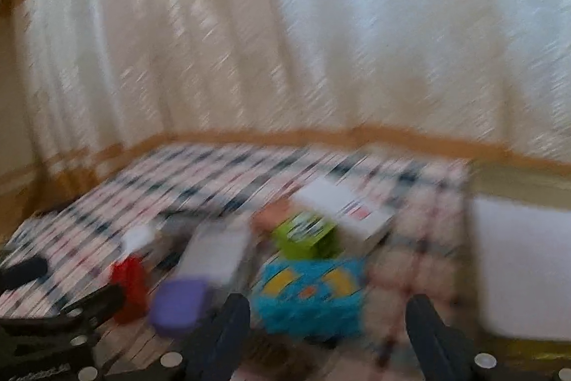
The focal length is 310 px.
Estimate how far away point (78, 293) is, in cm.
22.8
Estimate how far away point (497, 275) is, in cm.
20.0
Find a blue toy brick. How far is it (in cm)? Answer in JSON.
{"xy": [298, 298], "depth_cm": 17.6}
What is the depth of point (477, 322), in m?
0.127
